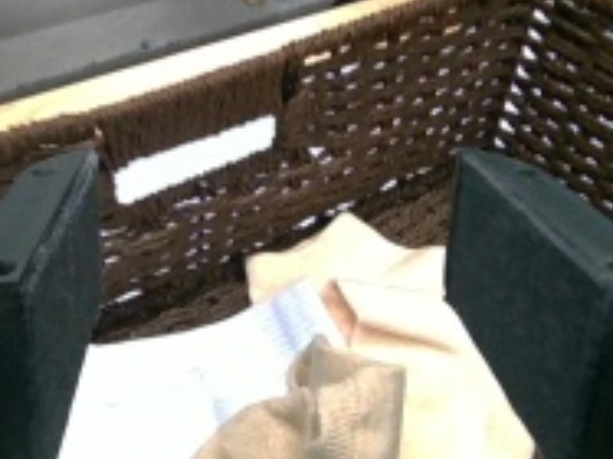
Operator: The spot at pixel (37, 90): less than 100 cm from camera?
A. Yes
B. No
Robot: B
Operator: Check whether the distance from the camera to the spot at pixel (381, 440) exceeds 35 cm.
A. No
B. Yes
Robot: A
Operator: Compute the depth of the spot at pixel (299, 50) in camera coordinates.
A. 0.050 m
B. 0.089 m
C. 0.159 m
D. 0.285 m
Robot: D
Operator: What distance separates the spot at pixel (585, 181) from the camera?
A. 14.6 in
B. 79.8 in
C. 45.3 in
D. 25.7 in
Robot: A
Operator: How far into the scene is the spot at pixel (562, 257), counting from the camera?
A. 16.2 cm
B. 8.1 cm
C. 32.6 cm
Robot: B
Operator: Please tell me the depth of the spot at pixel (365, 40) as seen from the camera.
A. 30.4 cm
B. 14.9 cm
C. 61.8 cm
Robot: A
